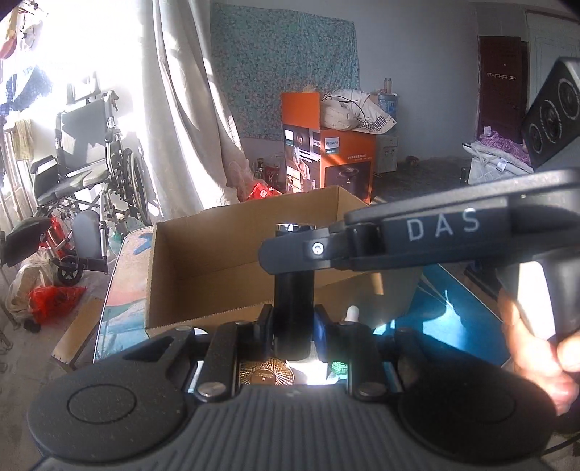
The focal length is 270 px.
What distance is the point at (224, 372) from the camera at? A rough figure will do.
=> 7cm
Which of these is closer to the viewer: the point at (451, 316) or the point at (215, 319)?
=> The point at (215, 319)
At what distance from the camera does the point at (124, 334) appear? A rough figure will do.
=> 32cm
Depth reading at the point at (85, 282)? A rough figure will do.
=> 114cm
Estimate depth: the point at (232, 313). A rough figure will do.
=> 22cm
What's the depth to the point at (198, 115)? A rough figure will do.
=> 114cm
